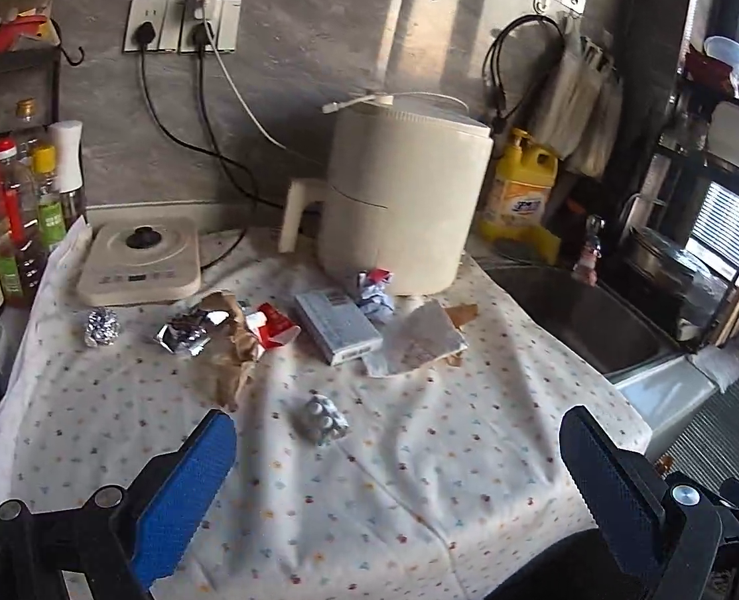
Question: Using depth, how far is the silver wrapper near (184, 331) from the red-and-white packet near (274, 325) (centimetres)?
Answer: 10.0

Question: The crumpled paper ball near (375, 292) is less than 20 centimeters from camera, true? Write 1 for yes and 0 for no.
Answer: 0

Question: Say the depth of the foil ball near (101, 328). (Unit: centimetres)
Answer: 36.9

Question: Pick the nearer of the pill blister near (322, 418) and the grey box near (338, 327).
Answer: pill blister

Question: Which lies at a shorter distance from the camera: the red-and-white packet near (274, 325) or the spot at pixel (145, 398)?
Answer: spot at pixel (145, 398)

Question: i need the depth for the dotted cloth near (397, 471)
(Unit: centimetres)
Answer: 33.5

